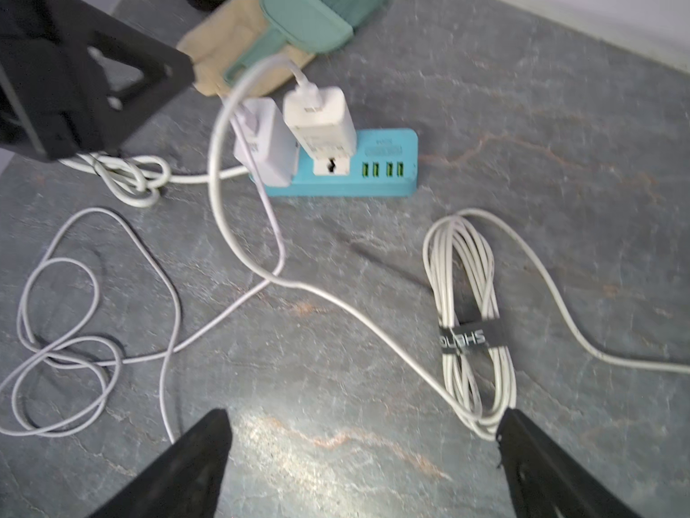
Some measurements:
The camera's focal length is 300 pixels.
fingertips to the green brush @ x=312, y=23 (meters; positive means left and up and forward)	0.05, 0.15, 0.32
lateral correction for the blue power strip @ x=384, y=163 (meters; use signs: + is left)	-0.02
end-effector offset to the small white adapter @ x=274, y=146 (meters; positive means left and up and forward)	0.07, 0.06, 0.19
the blue power strip @ x=384, y=163 forward offset from fingertips along the tool axis (meters)	0.21
